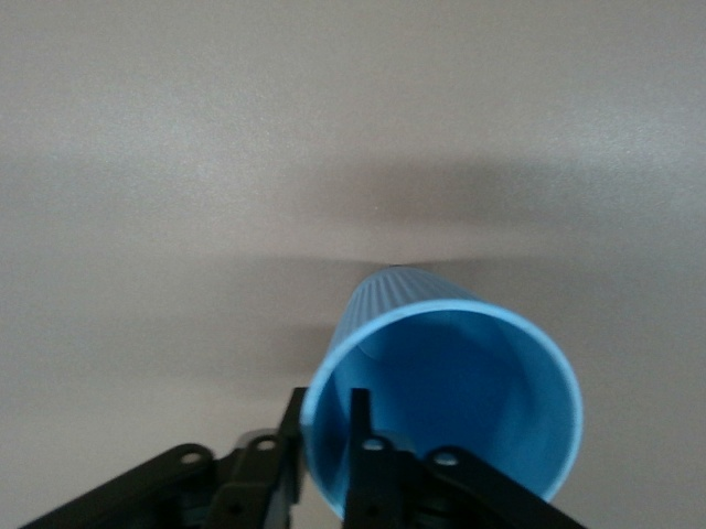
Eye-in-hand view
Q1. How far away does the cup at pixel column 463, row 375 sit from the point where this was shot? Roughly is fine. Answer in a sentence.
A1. The cup at pixel column 463, row 375 has a depth from the camera of 187 millimetres.

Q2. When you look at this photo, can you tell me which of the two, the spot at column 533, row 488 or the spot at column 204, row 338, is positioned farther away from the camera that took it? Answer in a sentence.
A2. Comparing how far the spot at column 533, row 488 and the spot at column 204, row 338 are from the camera, the farther is the spot at column 204, row 338.

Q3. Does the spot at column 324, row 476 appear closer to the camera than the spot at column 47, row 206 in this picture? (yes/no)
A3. Yes

